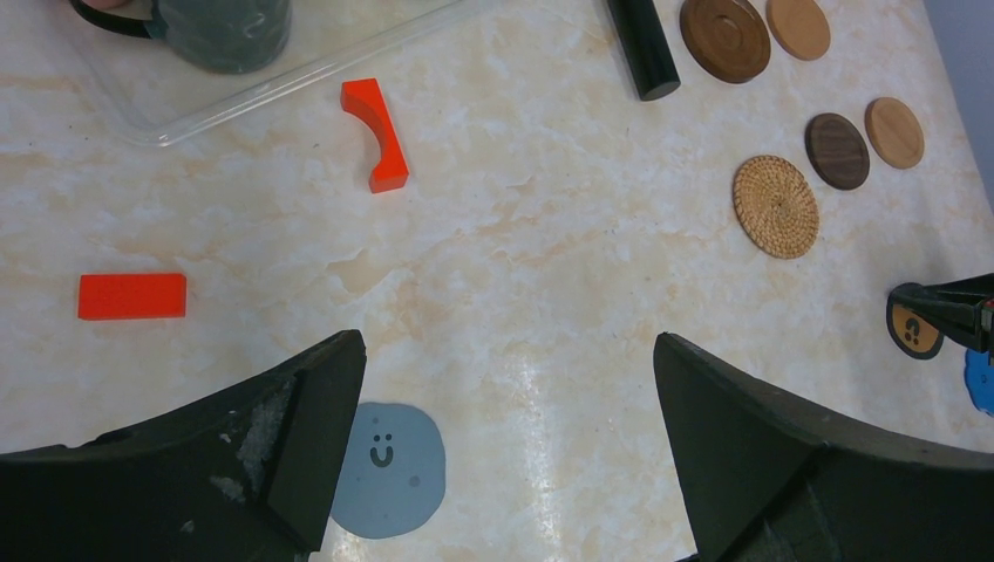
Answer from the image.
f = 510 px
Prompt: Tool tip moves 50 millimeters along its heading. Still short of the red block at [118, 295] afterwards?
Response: yes

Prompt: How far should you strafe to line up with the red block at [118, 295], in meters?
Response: 0.223 meters to the left

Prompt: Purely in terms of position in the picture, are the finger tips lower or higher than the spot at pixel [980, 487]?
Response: higher

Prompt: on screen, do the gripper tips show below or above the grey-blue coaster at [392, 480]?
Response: above

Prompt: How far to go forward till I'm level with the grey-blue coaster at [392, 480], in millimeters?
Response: 31 millimeters

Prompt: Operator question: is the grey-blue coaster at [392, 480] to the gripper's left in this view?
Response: yes

